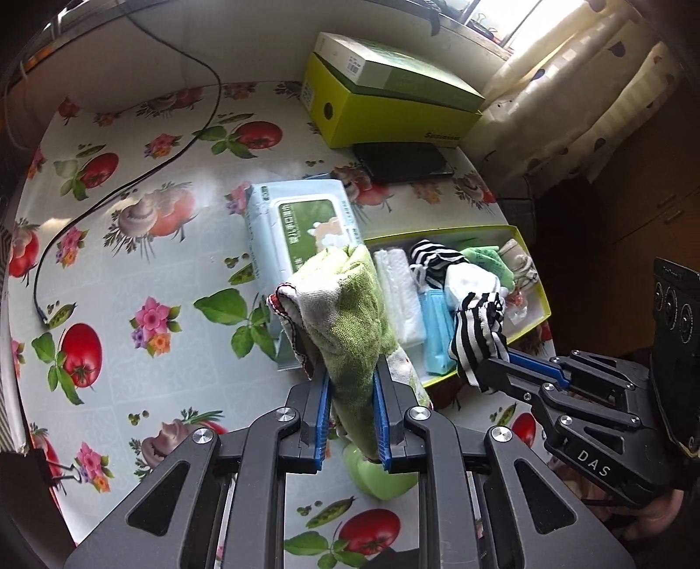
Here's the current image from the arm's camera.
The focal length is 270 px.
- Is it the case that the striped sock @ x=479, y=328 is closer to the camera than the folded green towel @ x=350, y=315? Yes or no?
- no
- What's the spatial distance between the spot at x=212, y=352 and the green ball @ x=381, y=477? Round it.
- 18 centimeters
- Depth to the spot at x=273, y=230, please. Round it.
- 21 centimeters
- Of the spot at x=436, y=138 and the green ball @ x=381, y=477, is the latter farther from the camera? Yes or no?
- no
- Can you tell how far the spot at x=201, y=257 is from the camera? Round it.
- 24 centimeters
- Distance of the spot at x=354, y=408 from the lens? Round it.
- 11 centimeters
